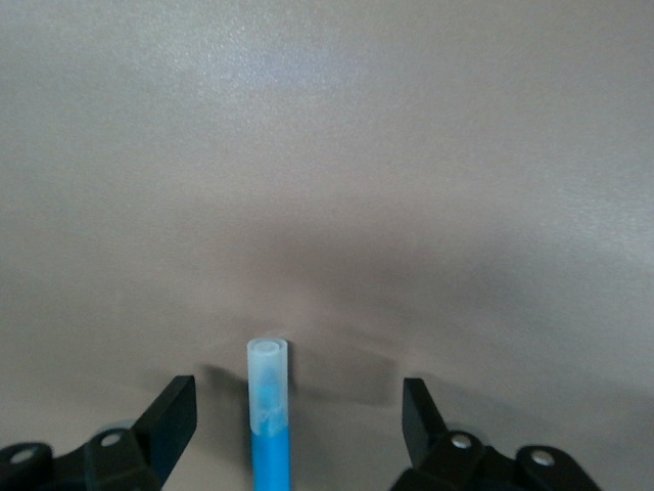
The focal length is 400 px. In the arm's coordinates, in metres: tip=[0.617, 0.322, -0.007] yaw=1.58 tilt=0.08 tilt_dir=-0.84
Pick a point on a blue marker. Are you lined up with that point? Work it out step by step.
Blue marker: pixel (267, 353)
Going straight down, the gripper lands at: (303, 391)
Gap right in the picture ≈ -0.013 m
Gap up in the picture ≈ 0.021 m
Picture right, in the arm's axes = (cos(yaw), sin(yaw)) = (cos(1.58), sin(1.58)) = (-0.009, 1.000)
Picture up, in the arm's axes = (-sin(yaw), cos(yaw)) = (-1.000, -0.009)
Move = gap right · picture right + gap up · picture up = -0.013 · (-0.009, 1.000) + 0.021 · (-1.000, -0.009) = (-0.021, -0.013) m
Target = tip + move = (0.617, 0.322) + (-0.021, -0.013) = (0.596, 0.309) m
Length of the move = √((-0.021)² + (-0.013)²) = 0.025 m
Lined up (within 0.02 m)? 0.025 ≥ 0.02, so no
